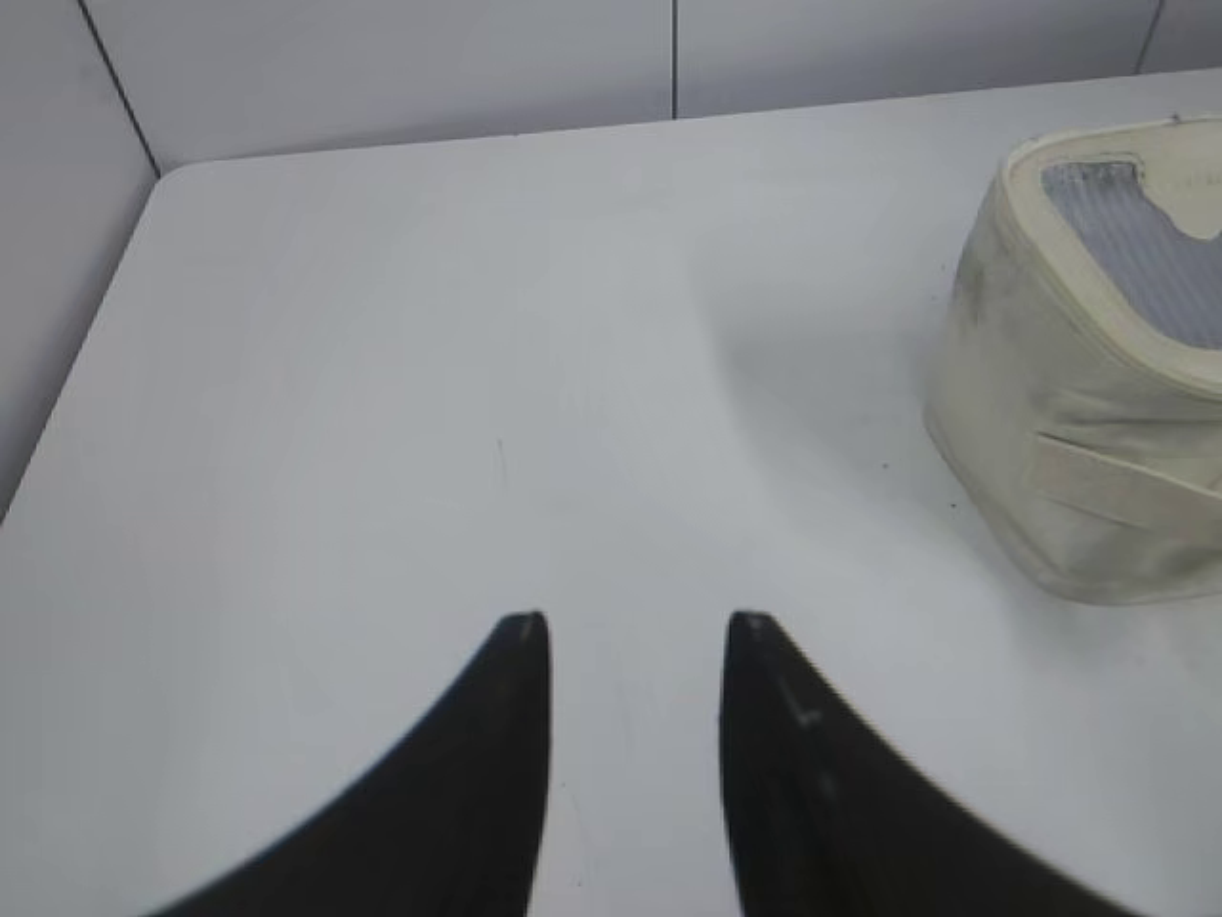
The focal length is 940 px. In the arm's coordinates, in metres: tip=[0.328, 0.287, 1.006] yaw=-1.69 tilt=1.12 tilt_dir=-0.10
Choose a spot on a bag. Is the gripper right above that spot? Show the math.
Bag: pixel (1087, 383)
Going straight down, the gripper lands: below the picture
Error right in the picture: about 0.156 m
Error up in the picture: about 0.182 m
Picture right, in the arm's axes = (cos(yaw), sin(yaw)) = (cos(-1.69), sin(-1.69)) = (-0.119, -0.993)
Picture up, in the arm's axes = (-sin(yaw), cos(yaw)) = (0.993, -0.119)
Move = error right * picture right + error up * picture up = 0.156 * (-0.119, -0.993) + 0.182 * (0.993, -0.119) = (0.162, -0.177) m
Target = tip + move = (0.328, 0.287) + (0.162, -0.177) = (0.490, 0.110) m
Distance to move = sqrt(0.162^2 + (-0.177)^2) = 0.240 m
Lined up (within 0.02 m)? 0.240 >= 0.02, so no
